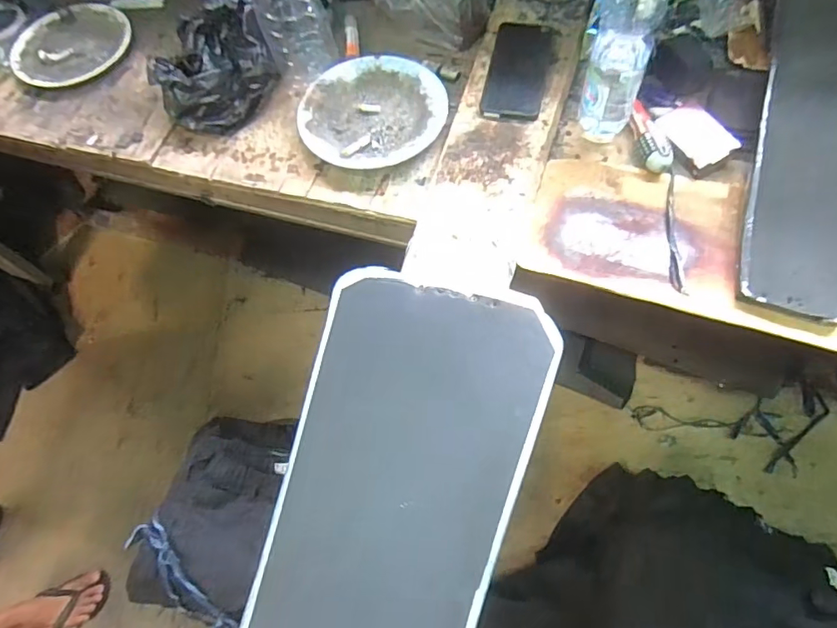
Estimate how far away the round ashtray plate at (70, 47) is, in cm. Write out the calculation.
Edge pixels: (8, 66), (132, 29)
Real size parallel to the image plane ≈ 19.6 cm
Size in the image = √((132 - 8)² + (66 - 29)²) = 129 px
Focal length ≈ 510 px
Depth = focal length × real size / size in the image = 510 × 19.6 / 129 = 77.5 cm
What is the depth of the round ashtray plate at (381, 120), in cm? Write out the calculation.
Edge pixels: (296, 113), (449, 113)
Real size parallel to the image plane ≈ 20.6 cm
Size in the image = 449 - 296 = 153 px
Depth = focal length × real size / size in the image = 510 × 20.6 / 153 = 68.7 cm
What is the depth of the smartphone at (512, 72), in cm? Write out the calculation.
Edge pixels: (529, 24), (506, 121)
Real size parallel to the image plane ≈ 13.6 cm
Size in the image = √((529 - 506)² + (121 - 24)²) = 100 px
Depth = focal length × real size / size in the image = 510 × 13.6 / 100 = 69.4 cm
